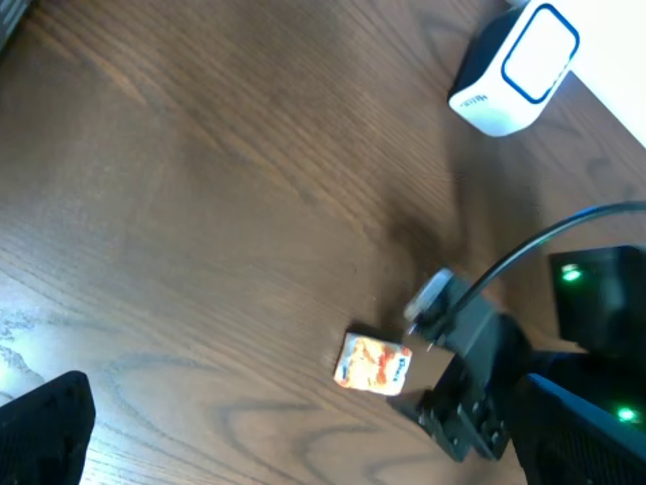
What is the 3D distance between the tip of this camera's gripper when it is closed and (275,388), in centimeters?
36.2

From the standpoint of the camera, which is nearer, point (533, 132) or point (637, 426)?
point (637, 426)

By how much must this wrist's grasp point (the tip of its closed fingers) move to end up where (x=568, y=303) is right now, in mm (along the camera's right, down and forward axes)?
(165, 6, 196)

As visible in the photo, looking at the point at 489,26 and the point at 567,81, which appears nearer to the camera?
the point at 489,26

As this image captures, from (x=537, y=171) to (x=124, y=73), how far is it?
50.9 cm

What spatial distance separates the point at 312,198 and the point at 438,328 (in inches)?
7.20

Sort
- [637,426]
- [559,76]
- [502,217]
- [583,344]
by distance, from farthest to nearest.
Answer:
[502,217]
[559,76]
[583,344]
[637,426]

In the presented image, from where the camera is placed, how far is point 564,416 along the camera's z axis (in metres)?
0.079

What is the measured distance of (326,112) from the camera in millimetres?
448

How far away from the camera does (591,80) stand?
62.0 centimetres

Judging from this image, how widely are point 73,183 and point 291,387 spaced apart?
0.278 meters

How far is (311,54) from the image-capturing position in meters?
0.438

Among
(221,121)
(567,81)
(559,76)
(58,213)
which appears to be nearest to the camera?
(58,213)

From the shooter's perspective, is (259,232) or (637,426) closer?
(637,426)

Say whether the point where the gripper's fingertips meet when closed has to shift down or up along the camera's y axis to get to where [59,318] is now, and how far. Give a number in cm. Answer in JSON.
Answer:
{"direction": "down", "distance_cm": 2.9}

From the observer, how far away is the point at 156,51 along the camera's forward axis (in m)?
0.371

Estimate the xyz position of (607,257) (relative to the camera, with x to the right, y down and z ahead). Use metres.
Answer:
(0.172, 0.009, 0.273)

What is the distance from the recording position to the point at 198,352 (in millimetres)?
399

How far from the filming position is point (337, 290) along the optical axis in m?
0.462

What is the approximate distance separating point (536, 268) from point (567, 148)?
0.172 m

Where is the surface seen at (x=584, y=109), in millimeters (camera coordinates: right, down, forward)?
(366, -186, 629)

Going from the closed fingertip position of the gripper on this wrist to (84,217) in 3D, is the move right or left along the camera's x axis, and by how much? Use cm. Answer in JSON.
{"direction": "left", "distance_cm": 19.2}

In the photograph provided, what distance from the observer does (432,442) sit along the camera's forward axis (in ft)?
1.743

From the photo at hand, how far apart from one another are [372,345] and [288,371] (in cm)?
9.0

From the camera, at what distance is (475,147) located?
54.0 cm

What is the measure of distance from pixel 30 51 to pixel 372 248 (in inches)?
14.05

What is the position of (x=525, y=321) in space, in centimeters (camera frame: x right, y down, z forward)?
(26.8, 10.5, 59.3)
